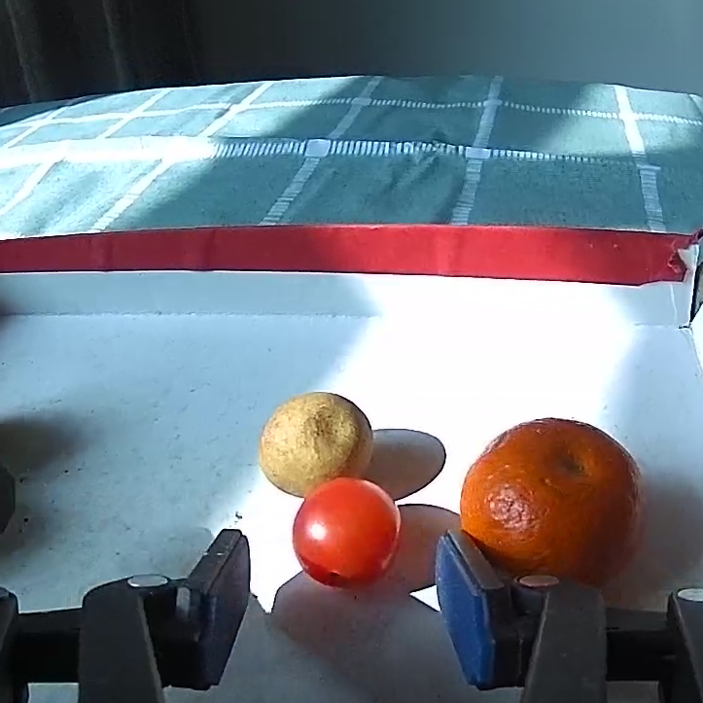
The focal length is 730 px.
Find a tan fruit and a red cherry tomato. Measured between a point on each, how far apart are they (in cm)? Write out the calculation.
Tan fruit: pixel (315, 438), depth ≈ 18.5 cm
Red cherry tomato: pixel (348, 521), depth ≈ 16.5 cm
Difference in the image plane ≈ 1.9 cm
Depth difference = 18.5 - 16.5 = 2.0 cm
Total distance = √(difference in the image plane² + depth difference²) = √(1.9² + 2.0²) = 2.8 cm
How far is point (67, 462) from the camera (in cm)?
21.7
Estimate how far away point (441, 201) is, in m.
0.338
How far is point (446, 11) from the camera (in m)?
0.969
